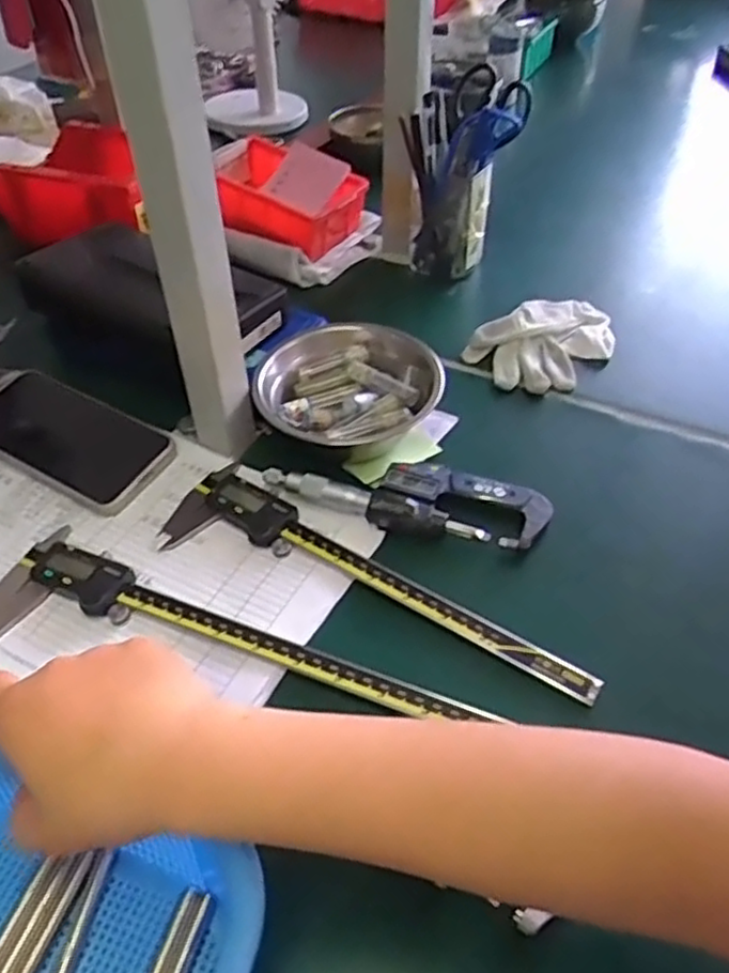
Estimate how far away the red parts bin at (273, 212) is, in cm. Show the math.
Edge pixels: (214, 166), (360, 221)
Actual span across the view ≈ 15.3 cm
Span in the image = sqrt((360 - 214)^2 + (221 - 166)^2) = 156 px
Focal length ≈ 760 px
Depth = focal length * actual span / span in the image = 760 * 15.3 / 156 = 74.5 cm
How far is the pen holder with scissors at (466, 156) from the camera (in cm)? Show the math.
Edge pixels: (486, 62), (416, 271)
Actual span across the view ≈ 19.8 cm
Span in the image = sqrt((486 - 416)^2 + (271 - 62)^2) = 220 px
Depth = focal length * actual span / span in the image = 760 * 19.8 / 220 = 68.4 cm
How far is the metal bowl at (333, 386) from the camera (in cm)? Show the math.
Edge pixels: (251, 389), (445, 389)
Actual span across the view ≈ 14.0 cm
Span in the image = 445 - 251 = 194 px
Depth = focal length * actual span / span in the image = 760 * 14.0 / 194 = 54.8 cm
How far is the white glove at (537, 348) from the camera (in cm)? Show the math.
Edge pixels: (462, 350), (614, 350)
Actual span across the view ≈ 12.6 cm
Span in the image = 614 - 462 = 152 px
Depth = focal length * actual span / span in the image = 760 * 12.6 / 152 = 63.0 cm
